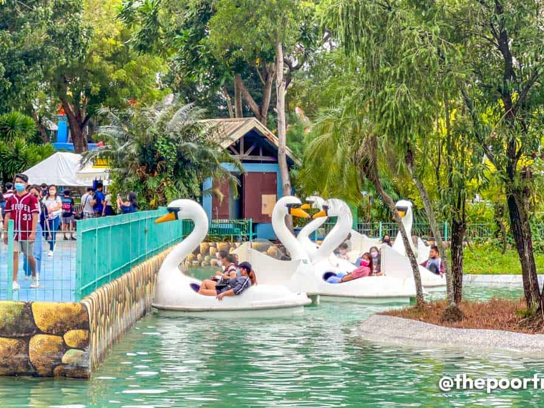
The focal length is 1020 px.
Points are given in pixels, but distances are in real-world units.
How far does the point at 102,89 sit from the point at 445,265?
115ft

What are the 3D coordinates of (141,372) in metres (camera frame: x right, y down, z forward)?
(-1.72, 2.23, 13.50)

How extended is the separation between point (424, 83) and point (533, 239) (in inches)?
624

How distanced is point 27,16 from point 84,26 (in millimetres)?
2473

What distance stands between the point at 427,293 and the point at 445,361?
9.20 meters

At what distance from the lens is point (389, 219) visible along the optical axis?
3556 cm

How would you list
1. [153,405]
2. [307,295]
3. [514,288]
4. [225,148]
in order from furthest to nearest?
[225,148] → [514,288] → [307,295] → [153,405]

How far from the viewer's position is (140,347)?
1595 centimetres

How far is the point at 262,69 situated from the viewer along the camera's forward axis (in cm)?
4700

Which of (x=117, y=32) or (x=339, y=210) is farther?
(x=117, y=32)

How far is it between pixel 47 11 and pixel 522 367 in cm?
2685

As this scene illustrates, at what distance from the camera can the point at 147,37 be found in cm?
4146

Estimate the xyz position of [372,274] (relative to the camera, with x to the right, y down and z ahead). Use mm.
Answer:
(2283, 1591, 23238)

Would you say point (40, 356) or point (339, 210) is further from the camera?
point (339, 210)

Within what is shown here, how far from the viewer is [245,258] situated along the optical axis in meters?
24.6

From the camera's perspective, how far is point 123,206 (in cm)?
2367

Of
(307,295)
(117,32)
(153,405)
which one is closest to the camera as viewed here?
(153,405)

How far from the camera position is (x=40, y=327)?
12.7 metres

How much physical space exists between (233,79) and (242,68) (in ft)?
7.82

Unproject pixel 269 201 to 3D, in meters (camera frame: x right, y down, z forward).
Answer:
(-0.08, -0.09, 40.10)

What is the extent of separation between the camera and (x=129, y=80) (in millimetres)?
49407

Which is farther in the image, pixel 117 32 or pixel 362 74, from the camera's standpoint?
pixel 117 32

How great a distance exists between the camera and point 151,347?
15.9 metres
